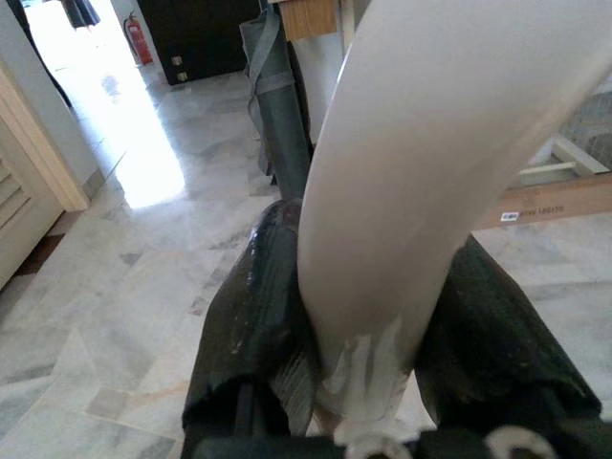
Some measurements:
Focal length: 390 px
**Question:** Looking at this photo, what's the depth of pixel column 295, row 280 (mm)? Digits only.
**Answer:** 64

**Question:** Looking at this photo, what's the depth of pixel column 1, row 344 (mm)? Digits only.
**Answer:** 1166

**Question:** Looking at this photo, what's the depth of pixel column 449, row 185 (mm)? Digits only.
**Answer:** 72

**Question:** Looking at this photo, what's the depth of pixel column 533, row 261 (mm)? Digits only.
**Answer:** 1091

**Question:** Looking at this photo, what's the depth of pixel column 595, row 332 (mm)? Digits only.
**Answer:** 894

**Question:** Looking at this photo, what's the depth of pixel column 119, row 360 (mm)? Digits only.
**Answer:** 1050

